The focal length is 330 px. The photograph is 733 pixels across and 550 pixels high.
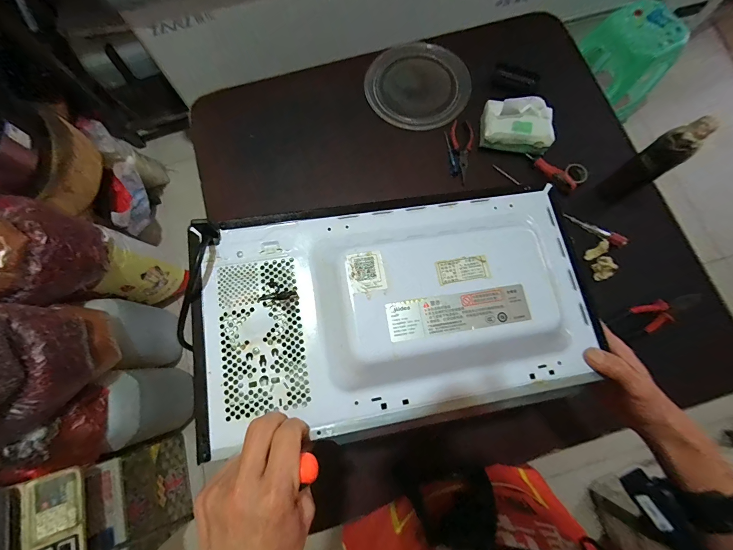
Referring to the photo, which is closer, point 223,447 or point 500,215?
point 223,447

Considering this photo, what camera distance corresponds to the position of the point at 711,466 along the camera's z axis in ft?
1.089

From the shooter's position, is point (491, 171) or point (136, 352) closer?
point (491, 171)

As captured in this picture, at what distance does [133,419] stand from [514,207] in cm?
120.8

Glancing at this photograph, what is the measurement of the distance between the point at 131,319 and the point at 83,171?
1.654ft

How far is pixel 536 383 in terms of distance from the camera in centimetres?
34.5

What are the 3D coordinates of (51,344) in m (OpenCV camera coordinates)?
(-0.756, 0.168, 0.790)

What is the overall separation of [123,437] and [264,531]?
1011 mm

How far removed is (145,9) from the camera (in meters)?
0.959

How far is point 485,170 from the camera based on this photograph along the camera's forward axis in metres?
0.735

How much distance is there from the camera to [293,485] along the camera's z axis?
9.98 inches

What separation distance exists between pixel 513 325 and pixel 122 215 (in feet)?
4.806

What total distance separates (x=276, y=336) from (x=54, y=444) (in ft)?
3.094

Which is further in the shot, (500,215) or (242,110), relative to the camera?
(242,110)

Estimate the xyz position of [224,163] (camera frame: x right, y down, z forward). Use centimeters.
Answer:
(-32.9, -25.8, 76.4)

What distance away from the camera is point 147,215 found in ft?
4.935

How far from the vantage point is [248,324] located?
1.103 feet

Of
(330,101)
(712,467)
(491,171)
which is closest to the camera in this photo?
(712,467)

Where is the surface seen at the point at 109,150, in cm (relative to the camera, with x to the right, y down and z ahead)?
(-98.5, -47.9, 126.1)

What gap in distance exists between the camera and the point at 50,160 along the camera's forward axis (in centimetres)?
102.3

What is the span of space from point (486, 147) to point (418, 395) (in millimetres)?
598

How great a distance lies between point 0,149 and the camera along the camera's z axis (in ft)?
2.995

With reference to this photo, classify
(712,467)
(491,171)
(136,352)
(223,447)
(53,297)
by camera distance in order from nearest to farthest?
(223,447) < (712,467) < (491,171) < (53,297) < (136,352)
